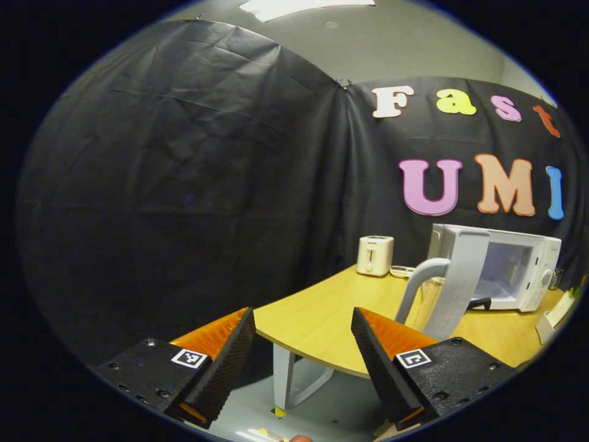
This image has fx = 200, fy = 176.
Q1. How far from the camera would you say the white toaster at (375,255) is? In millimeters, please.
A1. Close to 701 mm.

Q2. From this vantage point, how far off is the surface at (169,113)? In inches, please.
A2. It's roughly 14.6 in from the lens.

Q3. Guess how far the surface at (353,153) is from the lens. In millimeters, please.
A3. Somewhere near 1008 mm.

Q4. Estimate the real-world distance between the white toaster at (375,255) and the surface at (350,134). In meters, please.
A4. Somewhere around 0.807 m.

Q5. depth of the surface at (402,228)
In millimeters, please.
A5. Around 856 mm.

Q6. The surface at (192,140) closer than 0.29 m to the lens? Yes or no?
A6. no

